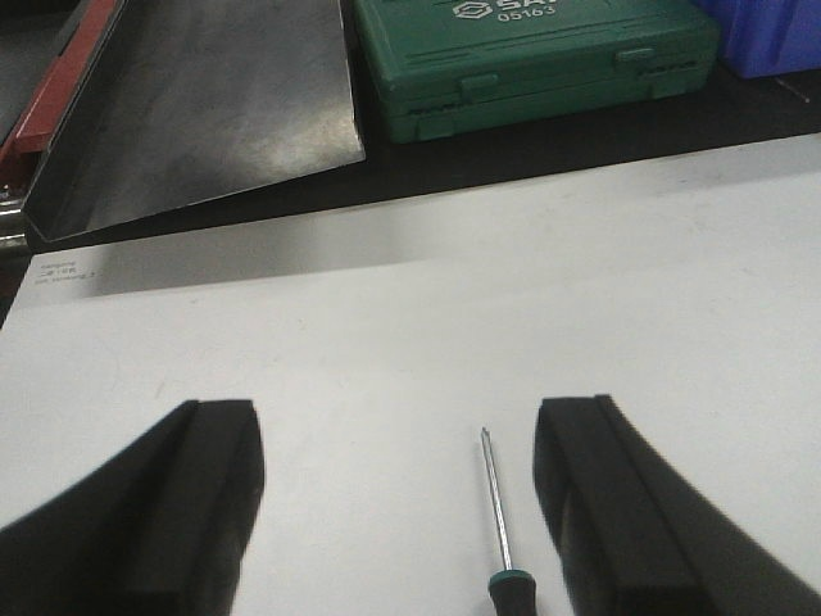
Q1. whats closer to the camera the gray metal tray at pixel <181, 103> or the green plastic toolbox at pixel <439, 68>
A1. green plastic toolbox

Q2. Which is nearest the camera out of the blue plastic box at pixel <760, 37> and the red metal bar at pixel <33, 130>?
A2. blue plastic box

